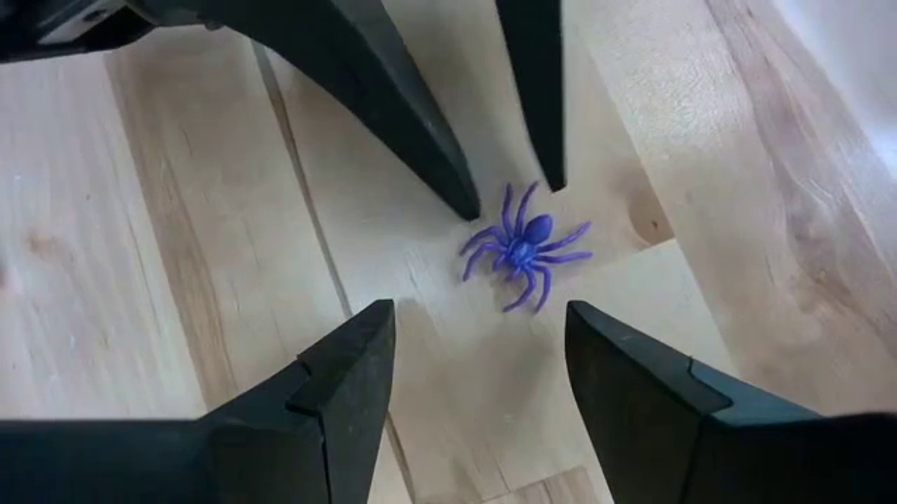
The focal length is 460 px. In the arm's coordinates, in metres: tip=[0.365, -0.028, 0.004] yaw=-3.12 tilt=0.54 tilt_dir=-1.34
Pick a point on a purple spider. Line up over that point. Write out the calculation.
Purple spider: pixel (526, 252)
Going straight down, the gripper lands at: (488, 325)
Offset right in the picture ≈ 0.009 m
Offset up in the picture ≈ 0.019 m
Picture right, in the arm's axes = (cos(yaw), sin(yaw)) = (cos(-3.12), sin(-3.12)) = (-1.000, -0.022)
Picture up, in the arm's axes = (-sin(yaw), cos(yaw)) = (0.022, -1.000)
Move = offset right * picture right + offset up * picture up = 0.009 * (-1.000, -0.022) + 0.019 * (0.022, -1.000) = (-0.009, -0.019) m
Goal = tip + move = (0.365, -0.028) + (-0.009, -0.019) = (0.356, -0.047) m
Length of the move = sqrt((-0.009)^2 + (-0.019)^2) = 0.021 m
Already lined up (within 0.02 m)? 0.021 >= 0.02, so no
